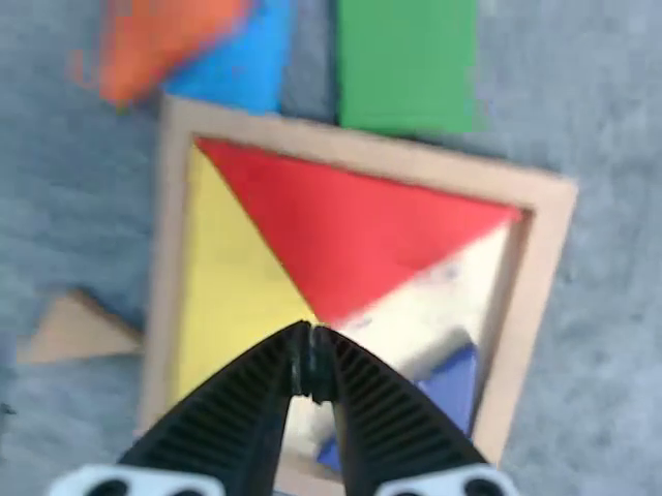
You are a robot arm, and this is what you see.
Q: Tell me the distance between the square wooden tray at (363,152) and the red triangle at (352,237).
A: Looks like 2.5 centimeters.
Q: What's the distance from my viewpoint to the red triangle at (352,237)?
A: Around 13.9 centimeters.
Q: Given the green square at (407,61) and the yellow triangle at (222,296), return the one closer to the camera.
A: Closer: the green square
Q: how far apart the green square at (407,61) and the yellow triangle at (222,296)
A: Roughly 9.0 centimeters.
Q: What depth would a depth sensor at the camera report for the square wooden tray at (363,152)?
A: Maybe 13.4 centimeters.
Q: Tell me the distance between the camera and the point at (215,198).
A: Its depth is about 14.4 centimeters.
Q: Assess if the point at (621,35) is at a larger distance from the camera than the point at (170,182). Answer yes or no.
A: No
